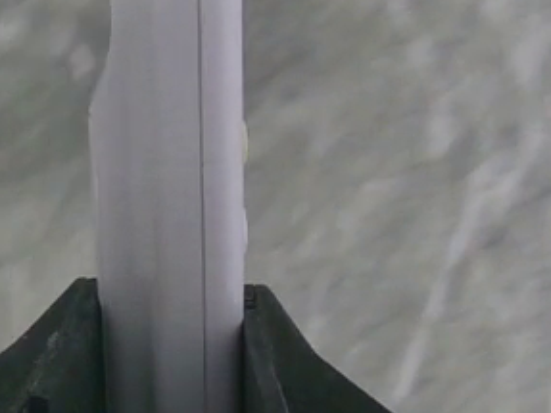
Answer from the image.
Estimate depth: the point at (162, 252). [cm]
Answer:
Approximately 11.6 cm.
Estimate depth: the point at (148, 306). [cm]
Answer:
Approximately 11.9 cm.
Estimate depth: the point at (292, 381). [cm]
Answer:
Approximately 9.7 cm.
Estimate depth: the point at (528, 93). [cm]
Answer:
Approximately 28.8 cm.
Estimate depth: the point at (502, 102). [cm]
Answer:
Approximately 28.2 cm.
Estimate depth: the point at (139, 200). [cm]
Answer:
Approximately 11.6 cm.
